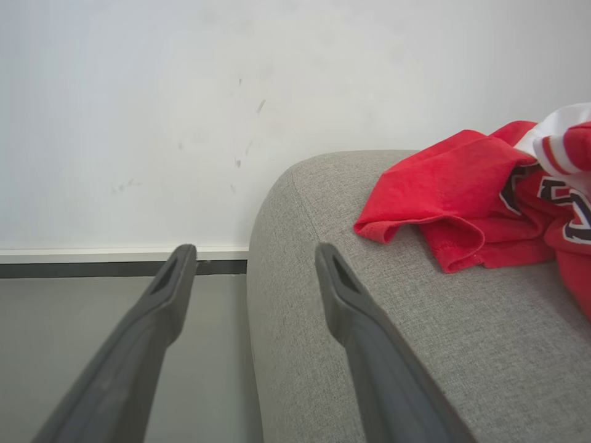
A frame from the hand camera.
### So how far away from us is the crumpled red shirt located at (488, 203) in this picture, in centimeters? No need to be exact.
~21 cm

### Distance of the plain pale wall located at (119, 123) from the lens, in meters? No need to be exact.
~0.42 m

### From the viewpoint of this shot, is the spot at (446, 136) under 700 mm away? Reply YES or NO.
YES

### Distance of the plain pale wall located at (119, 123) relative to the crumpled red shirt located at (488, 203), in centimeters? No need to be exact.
~46 cm

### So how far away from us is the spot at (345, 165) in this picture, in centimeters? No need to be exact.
~33 cm

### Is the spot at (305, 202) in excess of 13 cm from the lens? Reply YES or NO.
YES

